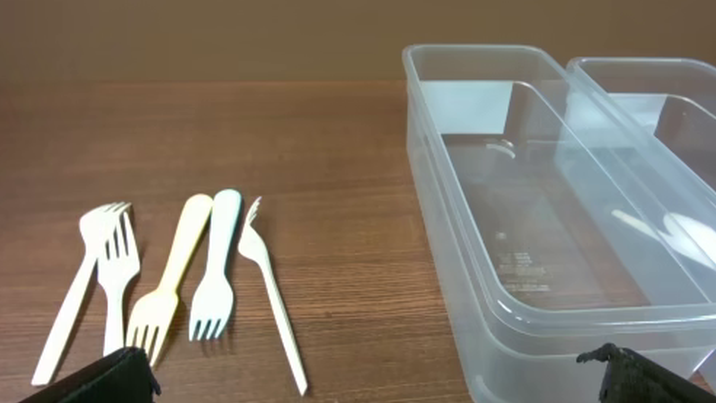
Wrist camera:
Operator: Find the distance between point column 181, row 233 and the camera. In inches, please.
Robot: 14.3 inches
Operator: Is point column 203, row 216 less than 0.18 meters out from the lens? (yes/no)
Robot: no
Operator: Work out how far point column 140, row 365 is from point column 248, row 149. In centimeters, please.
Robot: 39.1 centimeters
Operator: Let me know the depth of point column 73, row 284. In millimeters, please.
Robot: 322 millimeters
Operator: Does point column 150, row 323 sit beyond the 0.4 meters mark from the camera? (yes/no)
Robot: no
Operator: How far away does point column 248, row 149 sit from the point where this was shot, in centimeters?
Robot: 47.0 centimeters
